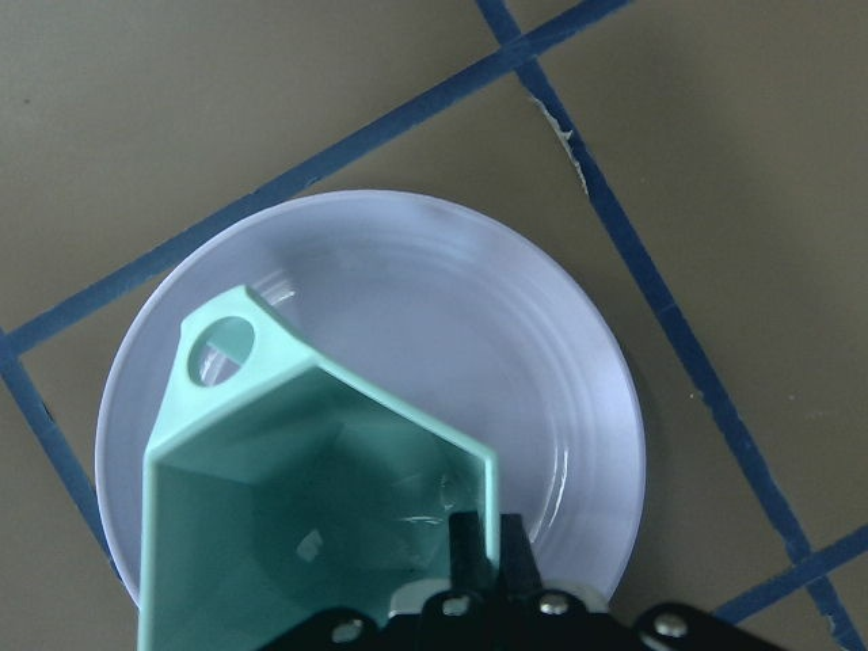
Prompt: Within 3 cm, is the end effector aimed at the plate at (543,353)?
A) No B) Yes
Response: A

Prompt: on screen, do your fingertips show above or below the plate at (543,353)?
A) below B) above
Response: A

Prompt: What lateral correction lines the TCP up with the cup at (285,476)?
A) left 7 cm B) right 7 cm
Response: A

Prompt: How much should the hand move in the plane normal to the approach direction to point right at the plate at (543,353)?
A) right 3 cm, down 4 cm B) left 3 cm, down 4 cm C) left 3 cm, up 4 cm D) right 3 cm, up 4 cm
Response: D

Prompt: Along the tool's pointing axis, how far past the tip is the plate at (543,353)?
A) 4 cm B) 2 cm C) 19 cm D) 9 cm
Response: D

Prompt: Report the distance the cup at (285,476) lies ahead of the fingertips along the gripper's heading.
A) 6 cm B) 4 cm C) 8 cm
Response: A

